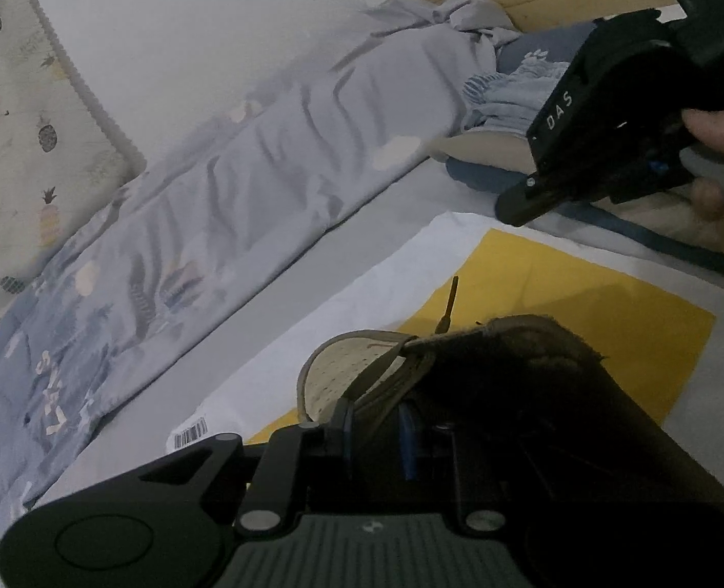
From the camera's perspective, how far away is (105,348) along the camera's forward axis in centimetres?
57.4

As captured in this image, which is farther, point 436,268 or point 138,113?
point 138,113

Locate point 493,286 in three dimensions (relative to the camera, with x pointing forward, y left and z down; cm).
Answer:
(26.3, -9.3, -0.6)

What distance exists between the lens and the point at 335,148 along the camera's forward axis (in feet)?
2.36

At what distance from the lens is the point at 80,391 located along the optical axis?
1.769ft

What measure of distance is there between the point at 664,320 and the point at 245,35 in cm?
138.5

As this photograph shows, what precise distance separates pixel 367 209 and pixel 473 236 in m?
0.27

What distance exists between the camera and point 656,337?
163 millimetres

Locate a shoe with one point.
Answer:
(345,376)

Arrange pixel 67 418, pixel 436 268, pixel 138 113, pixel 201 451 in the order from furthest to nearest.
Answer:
pixel 138 113, pixel 67 418, pixel 436 268, pixel 201 451

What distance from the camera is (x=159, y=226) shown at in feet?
2.28

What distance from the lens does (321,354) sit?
0.800 ft

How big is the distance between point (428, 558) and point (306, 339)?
10.88 inches

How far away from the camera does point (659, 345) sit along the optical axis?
0.524 ft

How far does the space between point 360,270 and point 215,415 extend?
8.45 inches

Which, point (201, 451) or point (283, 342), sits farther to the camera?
point (283, 342)

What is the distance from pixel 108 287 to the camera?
63.5 cm

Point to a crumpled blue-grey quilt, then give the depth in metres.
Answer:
[228, 202], 0.698 metres

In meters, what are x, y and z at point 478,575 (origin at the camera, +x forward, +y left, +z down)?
(0.042, -0.017, 0.040)
